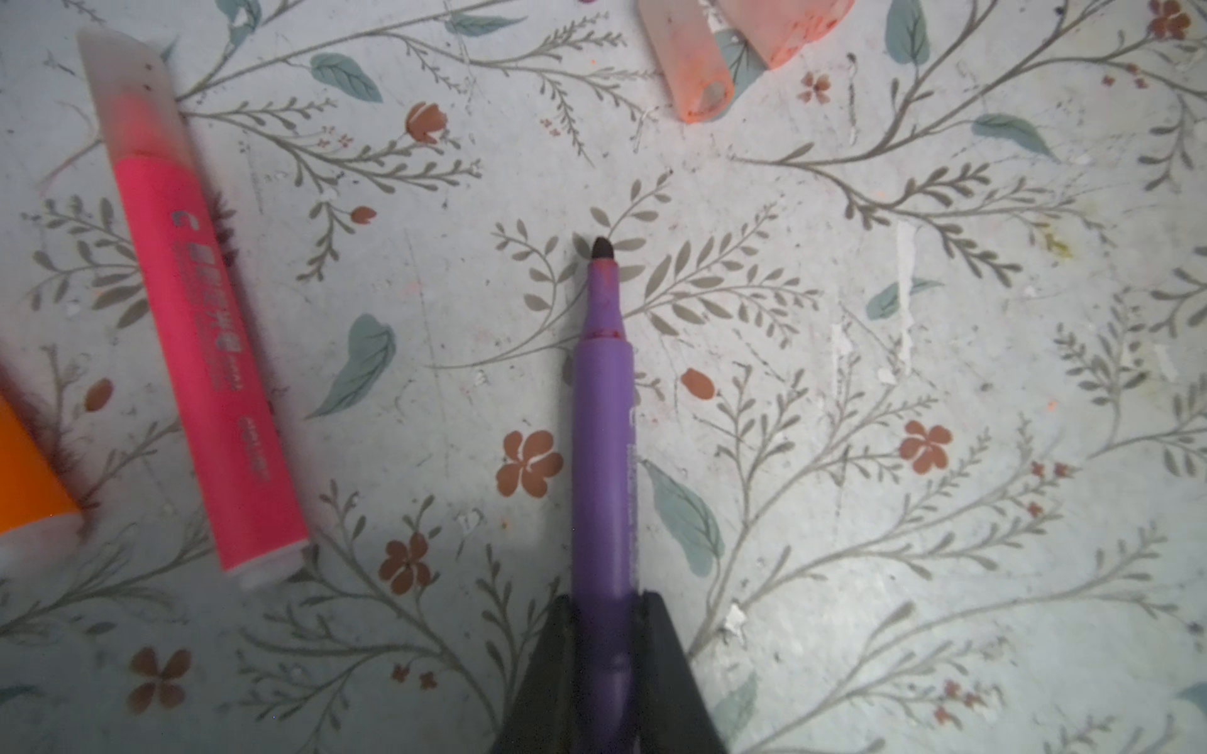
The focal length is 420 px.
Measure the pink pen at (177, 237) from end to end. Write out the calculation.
True size ≈ 14.7 cm
Endpoints: (121, 34), (273, 582)
Size in the image = sqrt((273 - 121)^2 + (582 - 34)^2) = 569 px
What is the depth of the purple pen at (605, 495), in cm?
9.5
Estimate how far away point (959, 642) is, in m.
0.105
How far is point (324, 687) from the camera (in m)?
0.097
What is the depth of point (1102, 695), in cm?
10.5
